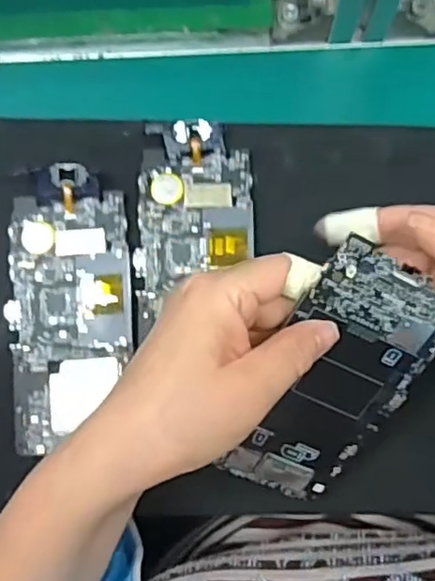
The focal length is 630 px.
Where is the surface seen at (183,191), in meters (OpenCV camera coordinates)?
(-0.021, -0.064, 0.401)

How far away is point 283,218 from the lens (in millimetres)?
413

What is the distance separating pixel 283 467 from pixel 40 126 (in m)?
0.267

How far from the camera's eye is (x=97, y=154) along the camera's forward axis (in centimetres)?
41.1

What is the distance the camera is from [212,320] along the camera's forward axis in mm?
267

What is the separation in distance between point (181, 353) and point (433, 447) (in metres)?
0.201

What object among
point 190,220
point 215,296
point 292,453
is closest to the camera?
point 215,296

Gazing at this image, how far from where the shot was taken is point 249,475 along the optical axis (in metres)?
0.352

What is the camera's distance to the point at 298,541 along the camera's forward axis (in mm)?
345

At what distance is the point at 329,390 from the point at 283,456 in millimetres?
49

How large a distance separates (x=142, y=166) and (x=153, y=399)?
7.53 inches

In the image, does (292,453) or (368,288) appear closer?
(368,288)

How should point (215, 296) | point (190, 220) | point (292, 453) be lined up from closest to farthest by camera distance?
point (215, 296) < point (292, 453) < point (190, 220)

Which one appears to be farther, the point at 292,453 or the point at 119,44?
the point at 119,44

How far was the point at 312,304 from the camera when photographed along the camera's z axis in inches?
11.56

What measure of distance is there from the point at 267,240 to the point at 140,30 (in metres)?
0.166

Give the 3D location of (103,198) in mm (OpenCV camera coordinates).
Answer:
(-72, -59, 405)

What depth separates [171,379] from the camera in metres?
0.262

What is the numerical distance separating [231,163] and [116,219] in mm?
81

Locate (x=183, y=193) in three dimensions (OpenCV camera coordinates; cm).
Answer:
(-2.1, -6.2, 40.2)

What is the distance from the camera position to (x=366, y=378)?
1.027 ft

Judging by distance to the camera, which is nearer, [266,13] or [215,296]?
[215,296]

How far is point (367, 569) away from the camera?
307 mm
